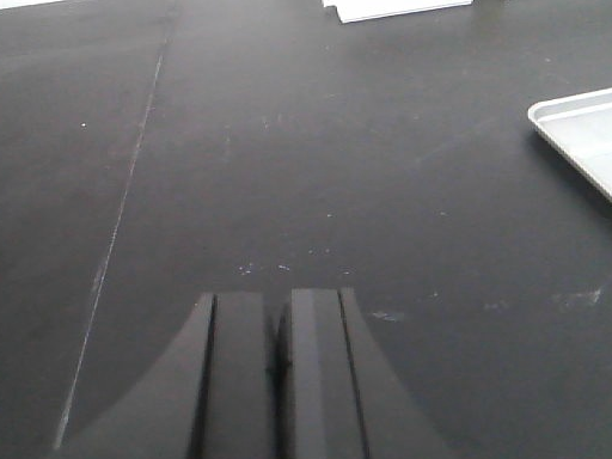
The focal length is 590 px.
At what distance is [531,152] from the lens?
36.7cm

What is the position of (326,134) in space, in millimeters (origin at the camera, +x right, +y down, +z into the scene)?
(15, -66, 408)

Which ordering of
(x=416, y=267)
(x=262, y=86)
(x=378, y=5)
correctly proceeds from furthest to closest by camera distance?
1. (x=378, y=5)
2. (x=262, y=86)
3. (x=416, y=267)

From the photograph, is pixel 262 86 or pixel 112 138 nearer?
pixel 112 138

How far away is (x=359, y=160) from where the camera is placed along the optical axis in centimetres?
38.1

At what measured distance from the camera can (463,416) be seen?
0.241 meters

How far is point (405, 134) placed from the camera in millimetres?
398

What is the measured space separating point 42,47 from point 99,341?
436 millimetres

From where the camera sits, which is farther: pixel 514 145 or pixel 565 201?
pixel 514 145

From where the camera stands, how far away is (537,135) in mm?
380

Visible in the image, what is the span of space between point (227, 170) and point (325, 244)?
102 mm

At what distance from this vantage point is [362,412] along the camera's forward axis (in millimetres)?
81

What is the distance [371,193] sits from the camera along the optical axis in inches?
13.88

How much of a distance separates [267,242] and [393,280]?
7.4 centimetres

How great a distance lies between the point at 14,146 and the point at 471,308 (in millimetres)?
356

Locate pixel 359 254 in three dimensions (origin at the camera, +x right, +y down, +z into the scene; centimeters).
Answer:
(2.8, 1.3, 31.5)

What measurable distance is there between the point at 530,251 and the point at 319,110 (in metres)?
0.193

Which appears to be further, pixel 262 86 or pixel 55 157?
pixel 262 86

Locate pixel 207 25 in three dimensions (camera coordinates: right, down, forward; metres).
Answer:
(-0.103, -0.213, 0.598)

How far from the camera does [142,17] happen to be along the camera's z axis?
63.9cm

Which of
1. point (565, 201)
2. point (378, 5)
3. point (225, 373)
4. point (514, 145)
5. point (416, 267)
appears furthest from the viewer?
point (378, 5)

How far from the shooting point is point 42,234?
0.354 m

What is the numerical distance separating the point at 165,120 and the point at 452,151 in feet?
0.716
